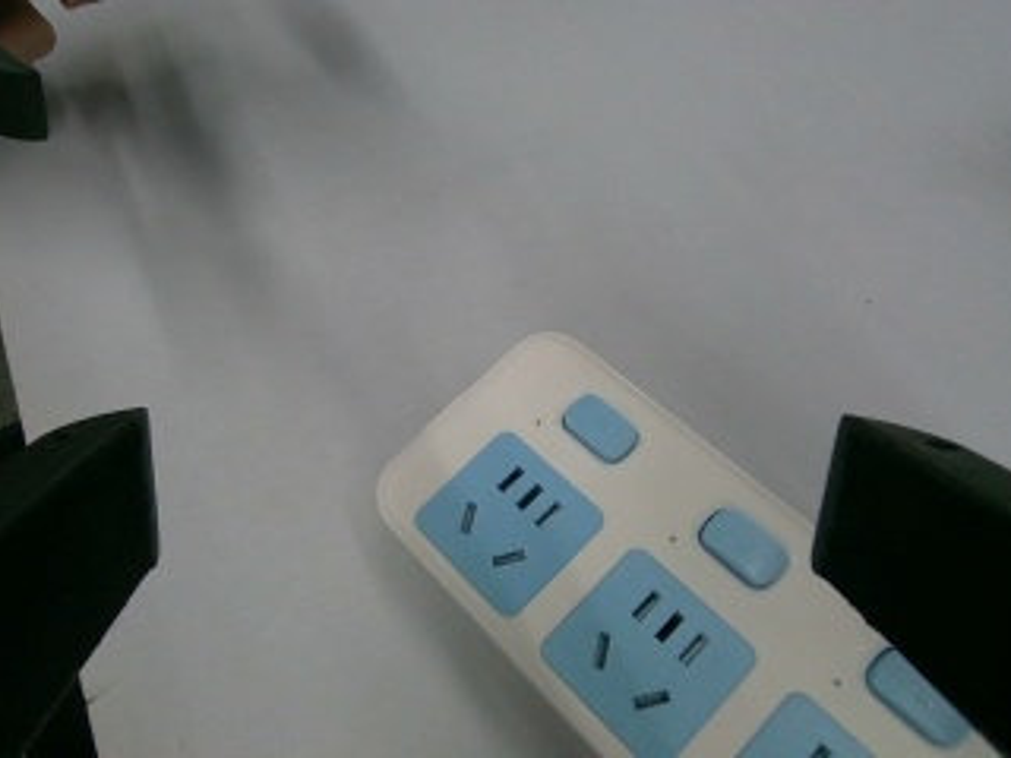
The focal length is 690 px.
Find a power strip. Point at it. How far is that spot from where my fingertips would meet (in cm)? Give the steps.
Where the fingertips would meet: at (467, 418), depth ~ 11.2 cm
Power strip: at (608, 544), depth ~ 16.1 cm
Ahead = object depth - fingertip depth = 16.1 - 11.2 = 4.9 cm
Right of the fingertips ~ 3.7 cm
Down from the fingertips ~ 3.3 cm
Straight-line distance = sqrt(ahead**2 + right**2 + down**2) = sqrt(4.9**2 + 3.7**2 + 3.3**2) = 7.0 cm
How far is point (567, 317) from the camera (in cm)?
22.2
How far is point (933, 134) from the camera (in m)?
0.230
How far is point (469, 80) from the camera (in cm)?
27.6
